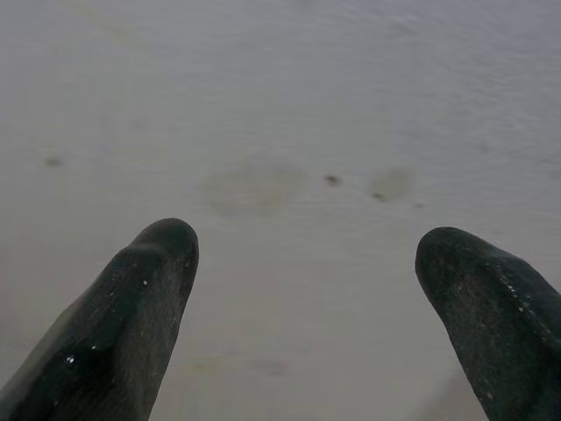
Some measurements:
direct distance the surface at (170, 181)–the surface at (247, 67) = 102 millimetres
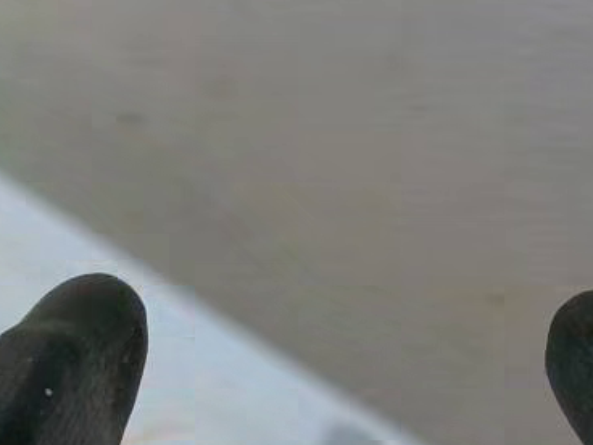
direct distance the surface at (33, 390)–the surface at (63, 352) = 7 millimetres
